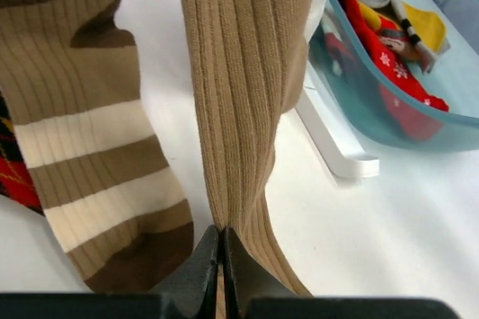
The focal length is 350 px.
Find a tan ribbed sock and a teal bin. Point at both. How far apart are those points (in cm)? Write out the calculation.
Tan ribbed sock: pixel (66, 67), depth ≈ 16.9 cm
Teal bin: pixel (472, 75), depth ≈ 53.6 cm
Gap across the image ≈ 46.9 cm
Depth gap = 53.6 - 16.9 = 36.7 cm
Distance = √(gap across the image² + depth gap²) = √(46.9² + 36.7²) = 59.6 cm
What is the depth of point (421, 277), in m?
0.280
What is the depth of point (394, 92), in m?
0.266
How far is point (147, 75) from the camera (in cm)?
27.8
